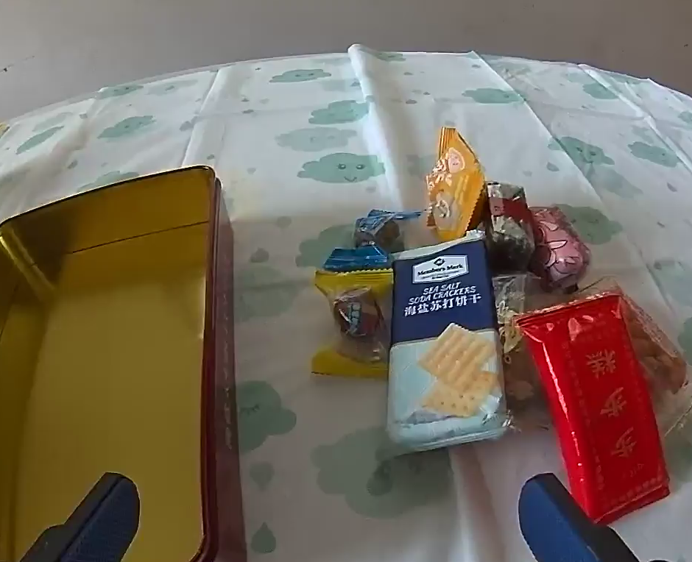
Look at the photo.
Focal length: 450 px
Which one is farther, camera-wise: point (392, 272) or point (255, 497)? Point (392, 272)
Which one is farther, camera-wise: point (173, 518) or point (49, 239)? Point (49, 239)
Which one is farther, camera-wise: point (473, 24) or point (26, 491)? Point (473, 24)
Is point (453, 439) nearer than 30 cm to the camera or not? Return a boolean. True
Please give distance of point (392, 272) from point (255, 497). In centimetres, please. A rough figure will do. 14 cm
